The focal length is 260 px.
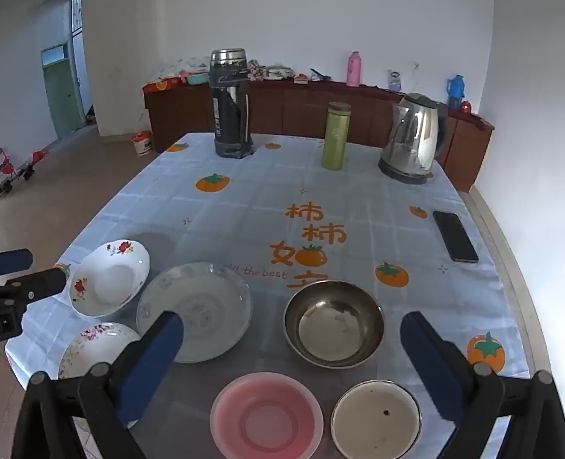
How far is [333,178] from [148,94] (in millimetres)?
2708

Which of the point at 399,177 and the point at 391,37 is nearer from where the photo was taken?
the point at 399,177

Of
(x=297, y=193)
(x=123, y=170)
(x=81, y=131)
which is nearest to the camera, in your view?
(x=297, y=193)

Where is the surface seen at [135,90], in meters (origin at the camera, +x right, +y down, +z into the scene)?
(-1.968, -1.872, 2.746)

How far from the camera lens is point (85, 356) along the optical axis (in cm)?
28.0

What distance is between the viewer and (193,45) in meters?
2.293

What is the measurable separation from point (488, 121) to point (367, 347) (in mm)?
2761

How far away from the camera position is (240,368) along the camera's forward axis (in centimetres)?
30.7

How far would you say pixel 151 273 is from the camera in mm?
425

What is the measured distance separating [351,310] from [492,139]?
8.500ft

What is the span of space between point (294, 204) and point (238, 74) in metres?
0.390

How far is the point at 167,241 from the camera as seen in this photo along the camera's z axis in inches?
19.23

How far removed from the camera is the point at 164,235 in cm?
50.2

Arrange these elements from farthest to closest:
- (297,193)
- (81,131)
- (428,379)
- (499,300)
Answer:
(81,131) → (297,193) → (499,300) → (428,379)

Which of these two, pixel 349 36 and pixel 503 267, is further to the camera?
pixel 349 36

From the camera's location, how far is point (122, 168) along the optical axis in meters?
2.595

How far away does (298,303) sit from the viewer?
0.332m

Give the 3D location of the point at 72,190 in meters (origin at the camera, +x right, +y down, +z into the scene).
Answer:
(-2.422, -0.474, 2.287)

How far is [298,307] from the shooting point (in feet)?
1.085

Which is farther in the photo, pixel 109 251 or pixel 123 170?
pixel 123 170

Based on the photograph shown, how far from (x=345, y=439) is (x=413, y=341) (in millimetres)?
244

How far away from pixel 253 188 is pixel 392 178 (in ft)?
1.293

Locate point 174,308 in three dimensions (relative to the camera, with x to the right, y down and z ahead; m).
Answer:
(-0.167, 0.120, 0.366)
